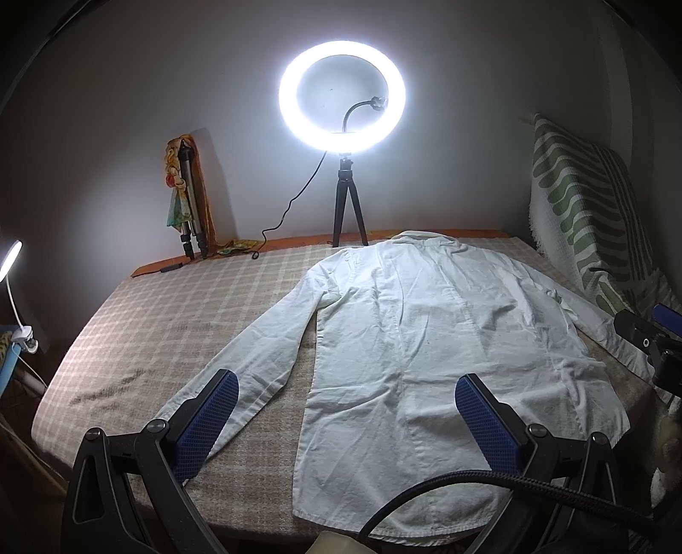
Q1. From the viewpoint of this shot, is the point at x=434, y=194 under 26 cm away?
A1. No

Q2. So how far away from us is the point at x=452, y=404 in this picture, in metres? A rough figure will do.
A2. 0.25 m

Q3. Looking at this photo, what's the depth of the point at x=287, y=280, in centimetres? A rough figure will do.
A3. 49 cm

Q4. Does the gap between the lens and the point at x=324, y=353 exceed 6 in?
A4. Yes

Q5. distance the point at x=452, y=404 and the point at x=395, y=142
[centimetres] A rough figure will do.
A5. 58 cm

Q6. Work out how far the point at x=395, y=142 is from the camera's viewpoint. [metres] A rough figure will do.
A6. 0.55 m

